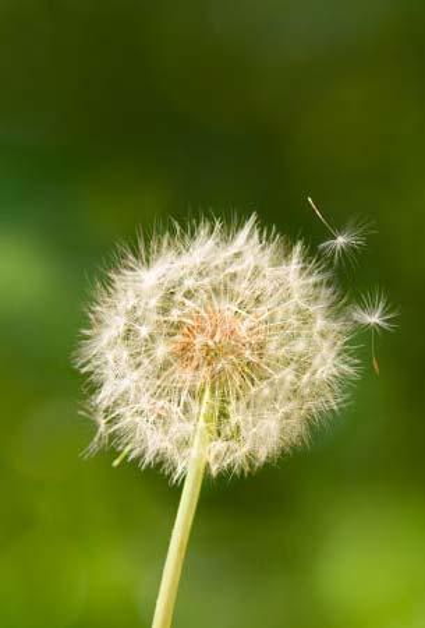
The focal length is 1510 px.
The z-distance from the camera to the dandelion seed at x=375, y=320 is 25.4 cm.
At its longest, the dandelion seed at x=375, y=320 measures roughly 1.4 cm.
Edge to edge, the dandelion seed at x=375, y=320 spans 0.7 cm.
